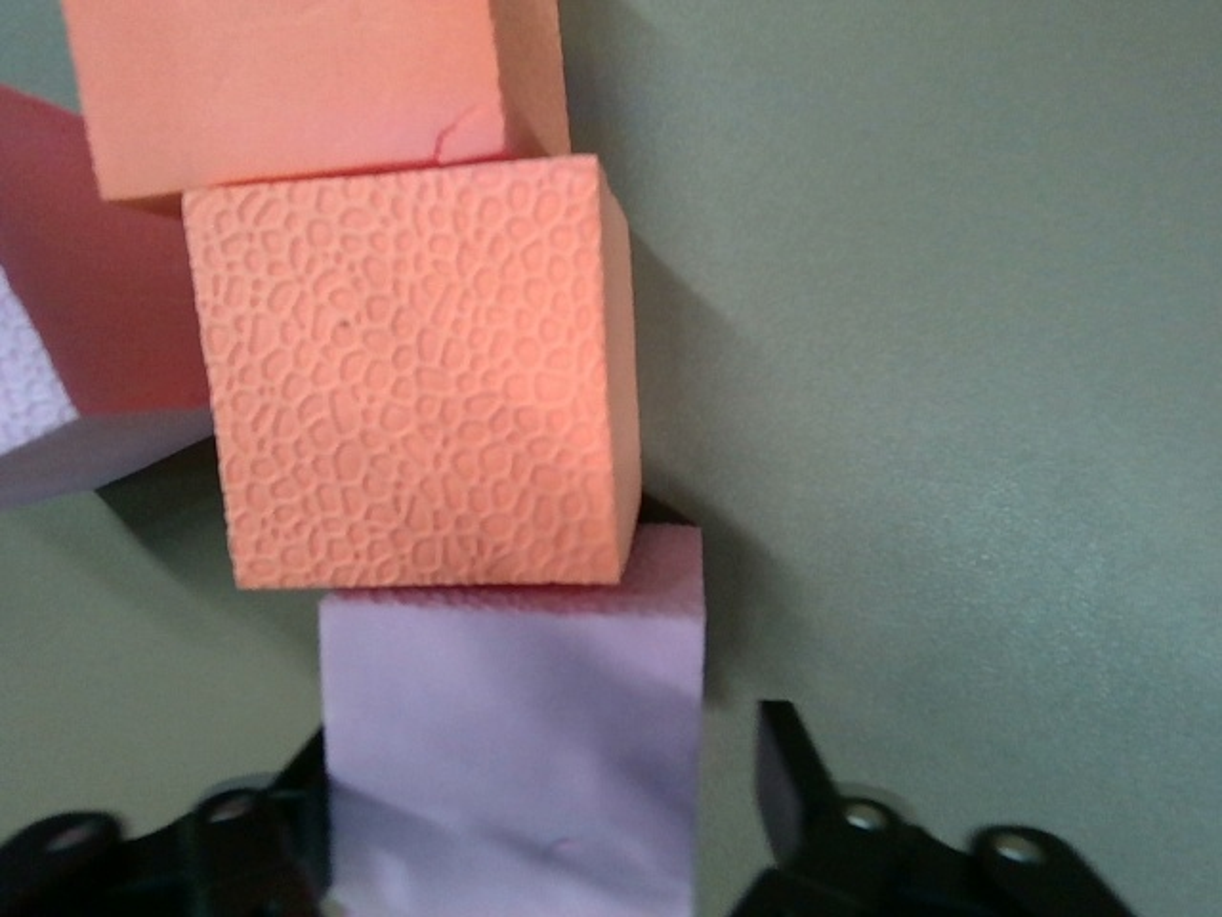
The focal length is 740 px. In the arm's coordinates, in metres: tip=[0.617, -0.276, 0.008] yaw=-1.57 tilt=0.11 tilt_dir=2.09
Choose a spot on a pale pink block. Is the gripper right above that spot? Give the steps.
Pale pink block: at (516, 726)
Going straight down, the gripper lands at: (570, 746)
Gap right in the image ≈ 0.000 m
Gap up in the image ≈ 0.029 m
Image right, in the arm's axes = (cos(yaw), sin(yaw)) = (cos(-1.57), sin(-1.57)) = (0.001, -1.000)
Image up, in the arm's axes = (-sin(yaw), cos(yaw)) = (1.000, 0.001)
Move = gap right × image right + gap up × image up = 0.000 × (0.001, -1.000) + 0.029 × (1.000, 0.001) = (0.029, 0.000) m
New position = tip + move = (0.617, -0.276) + (0.029, 0.000) = (0.646, -0.276) m
Length of the move = √(0.029² + 0.000²) = 0.029 m
Lined up (within 0.02 m)? 0.029 ≥ 0.02, so no
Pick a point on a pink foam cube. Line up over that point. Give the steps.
Pink foam cube: at (104, 383)
Going straight down, the gripper lands at: (570, 746)
Gap right in the image ≈ -0.068 m
Gap up in the image ≈ 0.083 m
Image right, in the arm's axes = (cos(yaw), sin(yaw)) = (cos(-1.57), sin(-1.57)) = (0.001, -1.000)
Image up, in the arm's axes = (-sin(yaw), cos(yaw)) = (1.000, 0.001)
Move = gap right × image right + gap up × image up = -0.068 × (0.001, -1.000) + 0.083 × (1.000, 0.001) = (0.083, 0.068) m
New position = tip + move = (0.617, -0.276) + (0.083, 0.068) = (0.700, -0.208) m
Length of the move = √(0.083² + 0.068²) = 0.107 m
Lined up before the move (within 0.02 m)? 0.107 ≥ 0.02, so no
